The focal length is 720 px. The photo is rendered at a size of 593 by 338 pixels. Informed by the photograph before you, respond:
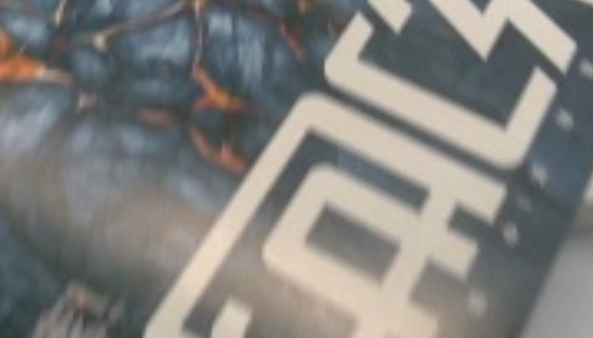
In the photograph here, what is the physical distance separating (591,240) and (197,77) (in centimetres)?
8.8

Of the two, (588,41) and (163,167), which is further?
(588,41)

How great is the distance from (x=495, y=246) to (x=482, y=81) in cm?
3.4

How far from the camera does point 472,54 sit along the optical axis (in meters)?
0.145

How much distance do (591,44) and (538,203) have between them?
0.125 ft

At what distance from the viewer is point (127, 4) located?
144 mm

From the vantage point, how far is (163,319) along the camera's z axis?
0.116m

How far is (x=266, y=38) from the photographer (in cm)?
14.3

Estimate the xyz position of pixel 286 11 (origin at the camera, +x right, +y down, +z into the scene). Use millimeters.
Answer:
(-2, -32, 147)

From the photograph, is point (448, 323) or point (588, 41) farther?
point (588, 41)

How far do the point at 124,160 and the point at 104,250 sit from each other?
0.68 inches

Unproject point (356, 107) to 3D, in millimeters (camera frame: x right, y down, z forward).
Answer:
(11, -11, 137)

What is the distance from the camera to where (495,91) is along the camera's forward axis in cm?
14.1

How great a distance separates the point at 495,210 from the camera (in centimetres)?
12.9

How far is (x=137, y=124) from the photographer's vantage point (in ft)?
0.429

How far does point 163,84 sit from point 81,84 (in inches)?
0.62

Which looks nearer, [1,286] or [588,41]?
[1,286]

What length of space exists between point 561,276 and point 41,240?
10.2 cm

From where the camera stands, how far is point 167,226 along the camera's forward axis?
0.122m

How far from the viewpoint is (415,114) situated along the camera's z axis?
137mm

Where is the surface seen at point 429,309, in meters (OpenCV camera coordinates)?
(0.021, 0.023, 0.121)
